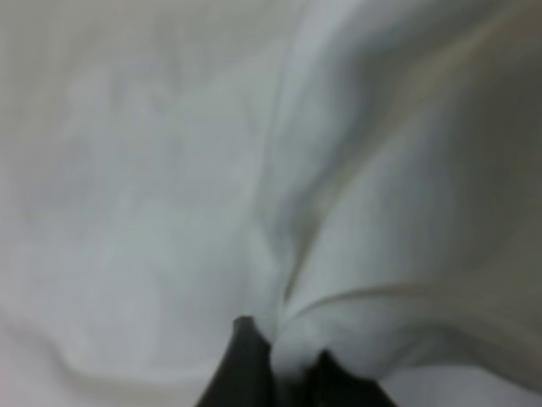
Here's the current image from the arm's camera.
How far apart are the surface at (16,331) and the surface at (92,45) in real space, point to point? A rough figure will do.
101 mm
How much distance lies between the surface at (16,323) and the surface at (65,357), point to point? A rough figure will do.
21 mm
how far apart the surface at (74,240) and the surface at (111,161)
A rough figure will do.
31 mm
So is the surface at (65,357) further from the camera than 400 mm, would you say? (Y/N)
N
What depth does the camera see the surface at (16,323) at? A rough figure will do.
217 mm
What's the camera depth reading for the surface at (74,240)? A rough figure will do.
219 mm
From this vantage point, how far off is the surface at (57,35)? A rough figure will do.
198 mm
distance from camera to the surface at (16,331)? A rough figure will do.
217 mm
